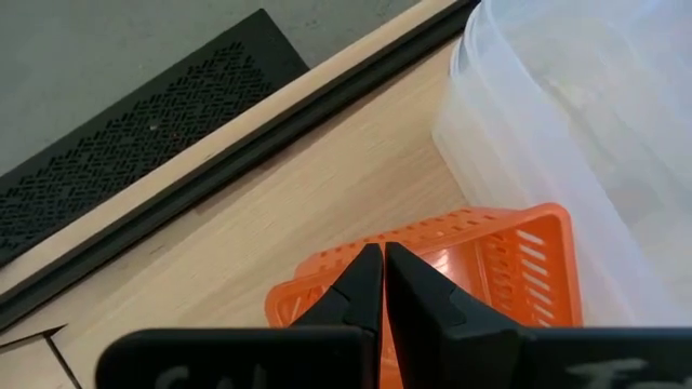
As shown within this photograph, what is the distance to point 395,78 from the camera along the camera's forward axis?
0.942 feet

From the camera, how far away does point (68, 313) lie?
0.267 metres

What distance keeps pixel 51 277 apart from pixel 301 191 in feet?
0.668

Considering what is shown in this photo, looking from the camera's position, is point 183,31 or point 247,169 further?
point 183,31

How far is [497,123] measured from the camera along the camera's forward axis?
0.497 ft

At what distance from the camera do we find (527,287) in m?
0.159

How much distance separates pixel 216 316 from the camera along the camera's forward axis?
226 mm

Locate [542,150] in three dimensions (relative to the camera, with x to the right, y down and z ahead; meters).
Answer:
(0.076, -0.019, 0.137)

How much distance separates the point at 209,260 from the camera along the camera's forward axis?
0.758ft

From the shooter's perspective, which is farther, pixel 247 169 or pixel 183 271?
pixel 247 169

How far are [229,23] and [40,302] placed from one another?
1206mm

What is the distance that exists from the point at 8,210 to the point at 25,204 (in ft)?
0.091

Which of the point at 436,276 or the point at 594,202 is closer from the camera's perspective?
the point at 436,276

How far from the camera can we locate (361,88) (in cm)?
27.8

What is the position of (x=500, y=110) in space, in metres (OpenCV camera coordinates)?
(0.063, -0.036, 0.145)

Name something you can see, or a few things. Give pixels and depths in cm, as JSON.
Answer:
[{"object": "black floor grate", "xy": [131, 162], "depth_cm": 57.0}]

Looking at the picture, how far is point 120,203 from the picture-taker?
0.271 metres

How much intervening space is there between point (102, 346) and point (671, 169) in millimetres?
411
